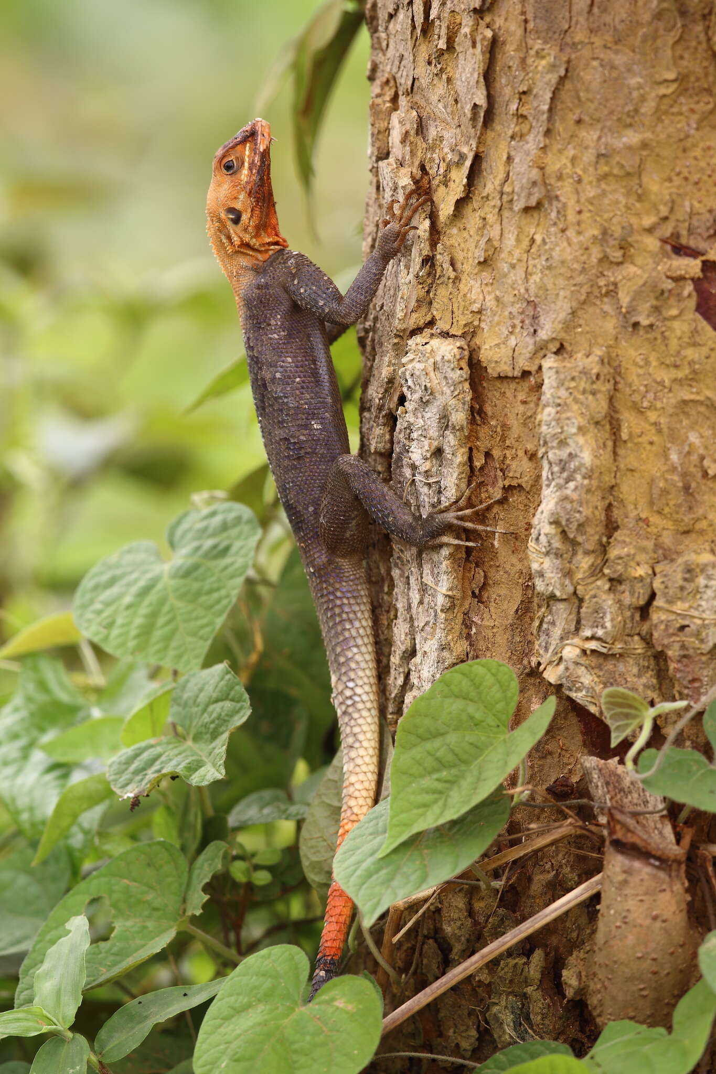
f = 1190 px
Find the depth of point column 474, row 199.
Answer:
Somewhere near 28.1 cm.
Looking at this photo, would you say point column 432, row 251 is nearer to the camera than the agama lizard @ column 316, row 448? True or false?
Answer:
true
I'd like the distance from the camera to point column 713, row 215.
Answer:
The depth is 25.4 cm.
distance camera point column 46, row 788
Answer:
Estimated at 34.7 cm.
